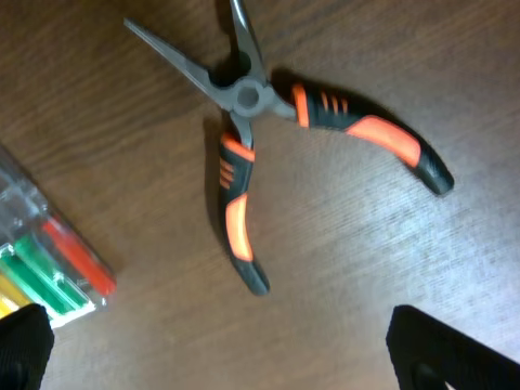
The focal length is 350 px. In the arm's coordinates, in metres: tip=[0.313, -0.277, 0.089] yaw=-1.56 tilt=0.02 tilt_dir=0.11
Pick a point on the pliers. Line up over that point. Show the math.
Pliers: at (323, 109)
Going straight down, the gripper lands at: (219, 196)
Error right in the picture ≈ 0.045 m
Error up in the picture ≈ 0.043 m
Picture right, in the arm's axes = (cos(yaw), sin(yaw)) = (cos(-1.56), sin(-1.56)) = (0.011, -1.000)
Picture up, in the arm's axes = (-sin(yaw), cos(yaw)) = (1.000, 0.011)
Move = error right · picture right + error up · picture up = 0.045 · (0.011, -1.000) + 0.043 · (1.000, 0.011) = (0.043, -0.045) m
Target = tip + move = (0.313, -0.277) + (0.043, -0.045) = (0.356, -0.322) m
Length of the move = √(0.043² + (-0.045)²) = 0.062 m
Lined up already (within 0.02 m)? 0.062 ≥ 0.02, so no
